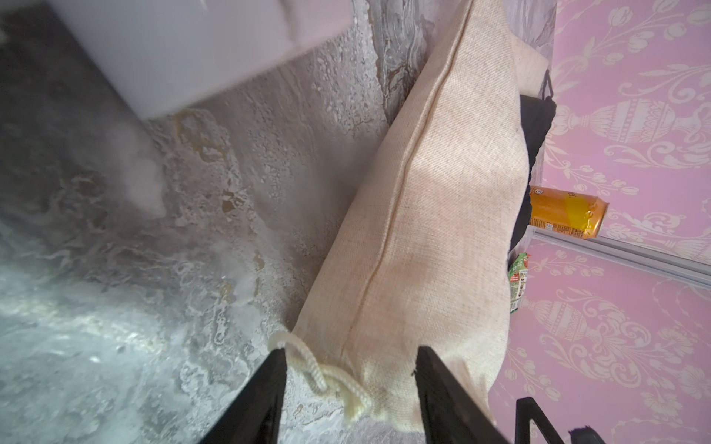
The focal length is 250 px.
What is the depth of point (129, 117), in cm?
8.6
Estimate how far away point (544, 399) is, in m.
0.521
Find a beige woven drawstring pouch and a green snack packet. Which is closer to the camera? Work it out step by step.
Beige woven drawstring pouch: at (411, 285), depth ≈ 11.8 cm
Green snack packet: at (519, 267), depth ≈ 56.3 cm
Compare the depths: 11.8 < 56.3
Closer: beige woven drawstring pouch
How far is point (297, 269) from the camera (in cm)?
15.3
